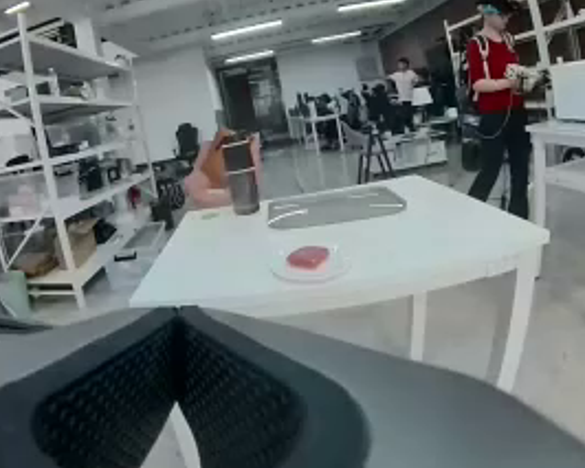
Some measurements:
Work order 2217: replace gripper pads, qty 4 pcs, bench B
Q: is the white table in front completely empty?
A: No, there are several items on it.
Q: please estimate depth for pixel (155, 20)
A: Close to 3.93 m.
Q: In this picture, how far from the camera is the meat at pixel (306, 258)?
A: Maybe 0.66 m.
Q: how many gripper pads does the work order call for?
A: The work order calls for 4 pcs.
Q: Is the separation between pixel (80, 247) and the camera under 1 m?
A: No.
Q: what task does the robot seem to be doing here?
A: Tabletop pick-and-place, probably with food items
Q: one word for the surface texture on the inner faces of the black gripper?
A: Dimpled
